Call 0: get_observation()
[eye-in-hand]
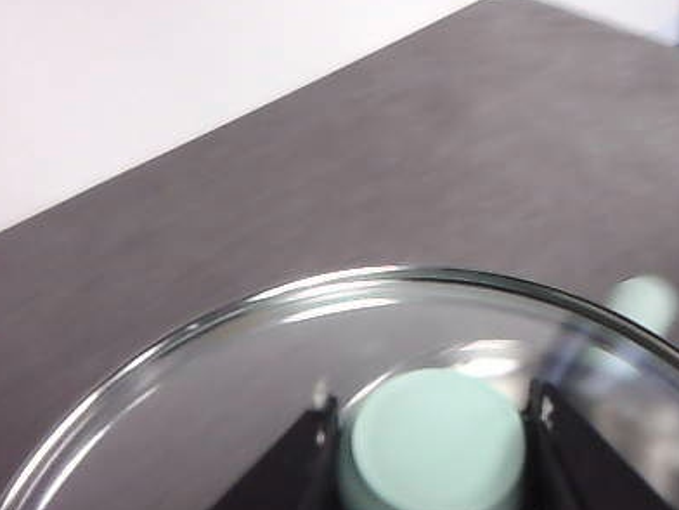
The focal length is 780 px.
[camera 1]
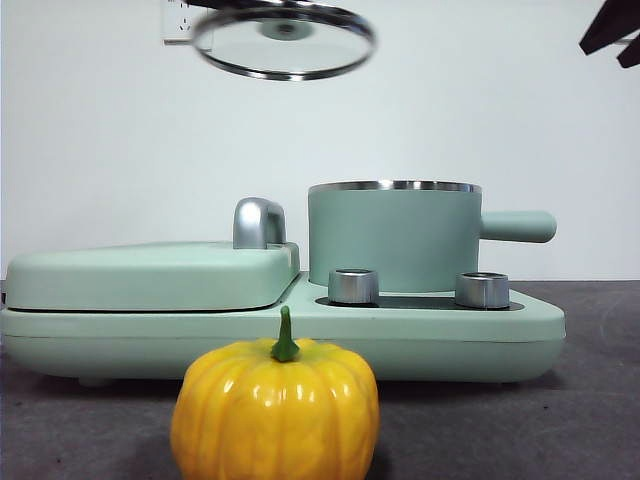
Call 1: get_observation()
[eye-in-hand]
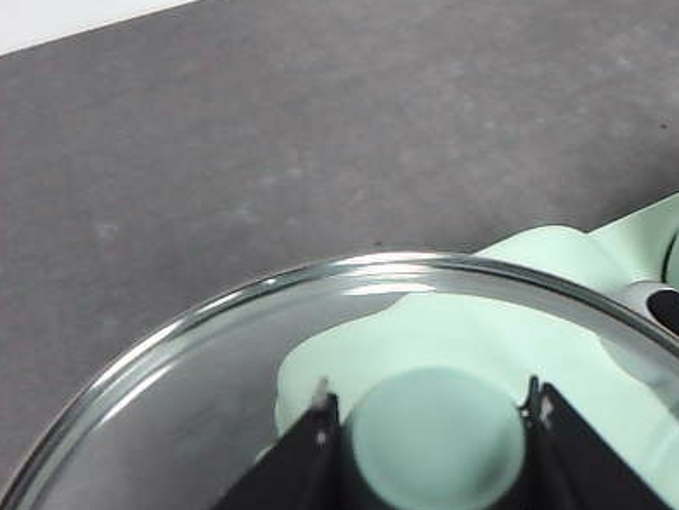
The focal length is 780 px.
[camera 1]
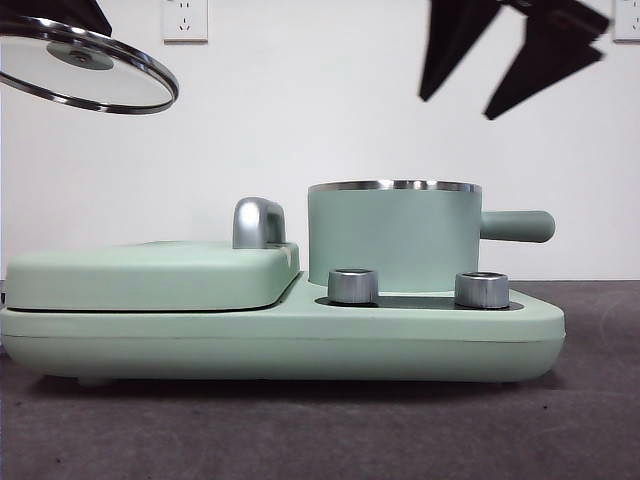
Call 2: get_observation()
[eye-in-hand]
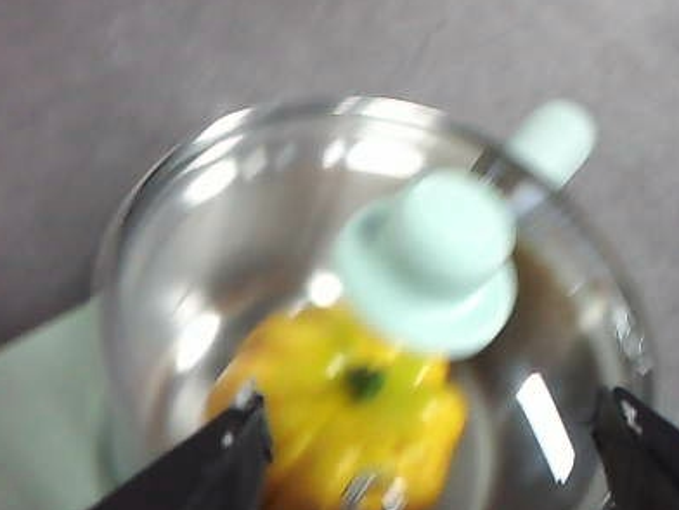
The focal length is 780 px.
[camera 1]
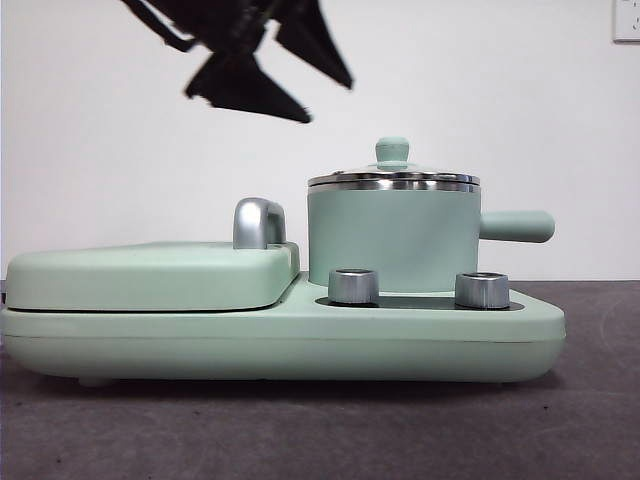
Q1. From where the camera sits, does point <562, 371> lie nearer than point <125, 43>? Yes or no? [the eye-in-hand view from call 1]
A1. Yes

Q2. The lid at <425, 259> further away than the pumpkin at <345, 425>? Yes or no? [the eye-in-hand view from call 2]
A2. No

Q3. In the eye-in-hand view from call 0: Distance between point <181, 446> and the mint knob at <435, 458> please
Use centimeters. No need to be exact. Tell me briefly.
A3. Around 8 cm.

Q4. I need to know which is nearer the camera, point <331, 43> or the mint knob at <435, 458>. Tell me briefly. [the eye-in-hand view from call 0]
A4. The mint knob at <435, 458> is closer.

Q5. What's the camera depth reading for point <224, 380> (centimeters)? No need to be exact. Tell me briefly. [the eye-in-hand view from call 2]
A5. 24 cm.

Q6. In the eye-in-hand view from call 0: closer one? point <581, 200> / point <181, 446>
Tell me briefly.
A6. Point <181, 446> sits closer.

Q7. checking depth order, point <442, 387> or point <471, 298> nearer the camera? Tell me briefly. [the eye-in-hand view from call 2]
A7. Point <471, 298> is closer to the camera.

